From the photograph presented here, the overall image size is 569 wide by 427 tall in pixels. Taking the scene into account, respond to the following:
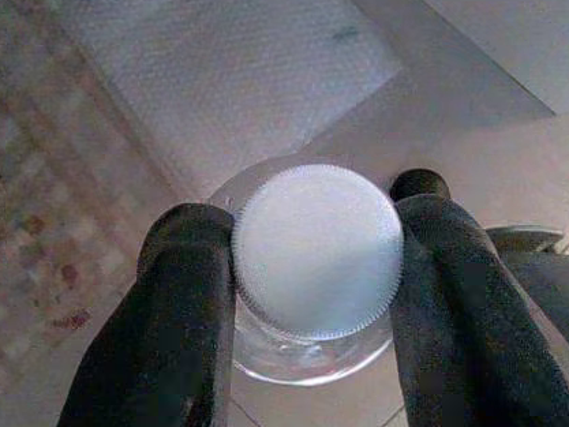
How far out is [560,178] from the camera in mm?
594

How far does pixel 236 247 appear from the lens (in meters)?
0.09

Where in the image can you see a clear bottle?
[311, 328]

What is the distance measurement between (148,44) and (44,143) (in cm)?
17.7

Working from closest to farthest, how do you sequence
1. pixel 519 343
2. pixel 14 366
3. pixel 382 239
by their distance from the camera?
pixel 519 343, pixel 382 239, pixel 14 366

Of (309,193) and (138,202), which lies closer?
(309,193)

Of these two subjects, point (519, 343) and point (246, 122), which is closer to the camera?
point (519, 343)

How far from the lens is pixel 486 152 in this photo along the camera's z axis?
0.59 m

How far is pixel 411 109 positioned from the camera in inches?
23.51

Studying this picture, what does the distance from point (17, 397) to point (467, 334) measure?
30.21 inches

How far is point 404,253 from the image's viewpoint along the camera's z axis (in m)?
0.09

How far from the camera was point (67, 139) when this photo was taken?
2.156ft

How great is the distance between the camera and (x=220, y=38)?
0.61 m

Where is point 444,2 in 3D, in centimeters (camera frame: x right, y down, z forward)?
(15.8, -21.0, 54.8)

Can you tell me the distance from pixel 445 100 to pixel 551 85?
0.10 m

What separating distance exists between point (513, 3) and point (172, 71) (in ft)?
1.19

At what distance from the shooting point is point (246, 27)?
2.002ft

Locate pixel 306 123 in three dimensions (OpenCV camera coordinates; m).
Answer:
(0.023, -0.099, 0.612)
